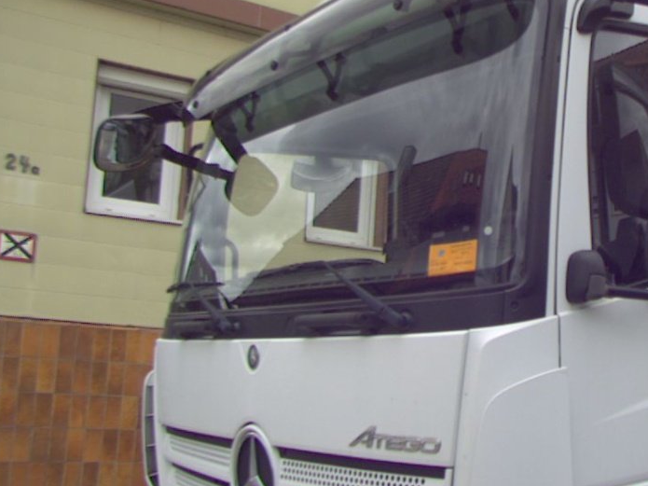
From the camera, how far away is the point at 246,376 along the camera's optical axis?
2.96 metres

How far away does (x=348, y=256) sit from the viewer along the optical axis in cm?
258

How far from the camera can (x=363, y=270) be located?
2570mm

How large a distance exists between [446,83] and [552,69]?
190 cm

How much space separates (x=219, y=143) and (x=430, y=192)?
1.03 meters

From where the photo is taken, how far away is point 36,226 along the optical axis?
742cm

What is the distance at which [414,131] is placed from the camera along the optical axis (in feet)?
14.7

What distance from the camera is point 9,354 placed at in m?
7.19

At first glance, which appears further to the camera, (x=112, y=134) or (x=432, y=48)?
(x=112, y=134)

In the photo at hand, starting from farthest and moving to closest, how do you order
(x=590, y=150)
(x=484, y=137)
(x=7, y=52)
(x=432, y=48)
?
(x=7, y=52) → (x=484, y=137) → (x=432, y=48) → (x=590, y=150)

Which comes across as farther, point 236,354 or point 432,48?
point 236,354

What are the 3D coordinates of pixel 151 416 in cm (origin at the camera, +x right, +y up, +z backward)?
(-64, -65, -372)

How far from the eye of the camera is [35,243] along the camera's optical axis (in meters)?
7.46

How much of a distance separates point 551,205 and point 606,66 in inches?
15.9

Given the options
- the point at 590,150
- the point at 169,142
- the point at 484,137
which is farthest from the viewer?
the point at 484,137

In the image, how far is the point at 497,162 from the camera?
4195 millimetres

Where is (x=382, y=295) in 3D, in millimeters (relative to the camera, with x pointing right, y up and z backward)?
(161, -133, -2457)

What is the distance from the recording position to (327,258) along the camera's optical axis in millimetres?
2630

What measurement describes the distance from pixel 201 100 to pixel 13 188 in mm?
4128

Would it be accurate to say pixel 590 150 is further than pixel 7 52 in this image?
No

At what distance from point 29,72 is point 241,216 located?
4209 millimetres

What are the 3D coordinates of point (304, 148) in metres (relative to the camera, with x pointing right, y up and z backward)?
(-0.07, 0.40, -4.21)

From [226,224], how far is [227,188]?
0.46 feet
